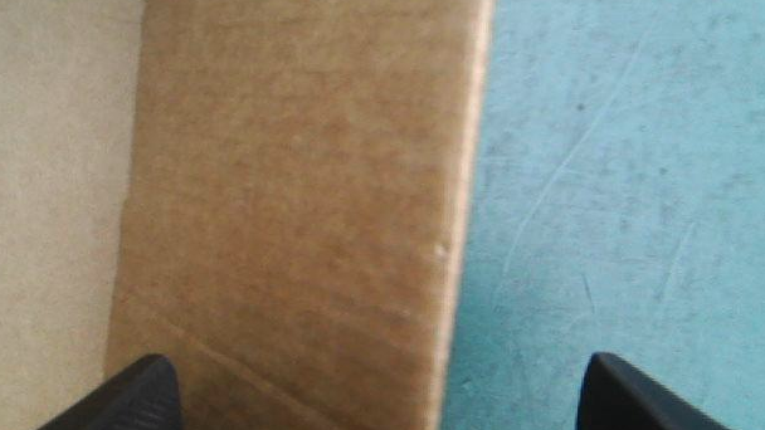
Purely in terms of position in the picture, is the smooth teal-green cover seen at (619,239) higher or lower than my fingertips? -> higher
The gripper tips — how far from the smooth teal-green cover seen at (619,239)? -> about 0.11 m
